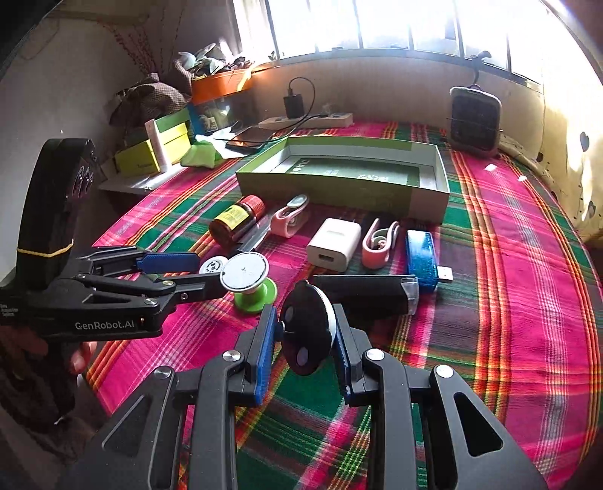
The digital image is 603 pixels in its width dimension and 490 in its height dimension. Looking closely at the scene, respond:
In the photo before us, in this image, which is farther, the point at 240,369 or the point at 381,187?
the point at 381,187

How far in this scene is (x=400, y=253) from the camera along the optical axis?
0.181 m

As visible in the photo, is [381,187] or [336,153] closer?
[381,187]

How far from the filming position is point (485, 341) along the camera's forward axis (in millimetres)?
109

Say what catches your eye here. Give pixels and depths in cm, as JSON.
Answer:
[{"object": "black round disc", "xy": [307, 331], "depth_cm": 9.7}, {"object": "black speaker", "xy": [475, 122], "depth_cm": 28.9}, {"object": "black torch", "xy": [369, 292], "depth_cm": 13.1}, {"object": "blue USB stick", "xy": [422, 254], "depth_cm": 15.7}]

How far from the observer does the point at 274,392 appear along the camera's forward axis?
116mm

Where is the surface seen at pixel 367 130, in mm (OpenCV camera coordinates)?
(154, -279, 463)

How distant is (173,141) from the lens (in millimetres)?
534

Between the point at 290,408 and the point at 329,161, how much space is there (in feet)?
1.062

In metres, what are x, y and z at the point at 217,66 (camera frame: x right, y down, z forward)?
(-0.257, -0.582, 0.516)

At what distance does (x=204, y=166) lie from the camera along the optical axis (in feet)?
1.442

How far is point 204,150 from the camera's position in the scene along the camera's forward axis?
1.278 feet

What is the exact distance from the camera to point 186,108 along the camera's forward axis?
549 mm

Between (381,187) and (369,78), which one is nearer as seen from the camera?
(381,187)

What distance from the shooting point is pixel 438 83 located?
15.58 inches

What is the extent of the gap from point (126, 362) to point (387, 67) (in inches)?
29.84

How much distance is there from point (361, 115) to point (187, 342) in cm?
67.8

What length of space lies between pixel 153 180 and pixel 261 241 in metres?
0.453
